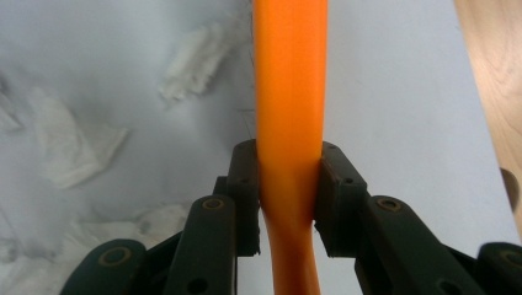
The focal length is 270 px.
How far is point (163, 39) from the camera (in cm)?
14.2
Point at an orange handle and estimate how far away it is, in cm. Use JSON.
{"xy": [288, 20], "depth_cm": 7.5}
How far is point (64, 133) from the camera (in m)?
0.13
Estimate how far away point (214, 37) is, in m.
0.15
